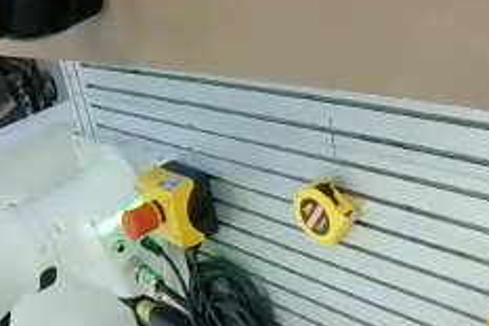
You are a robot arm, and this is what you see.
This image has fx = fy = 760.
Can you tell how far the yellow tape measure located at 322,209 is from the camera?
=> Depth: 71.4 cm.
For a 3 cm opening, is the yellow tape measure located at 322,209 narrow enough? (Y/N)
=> N
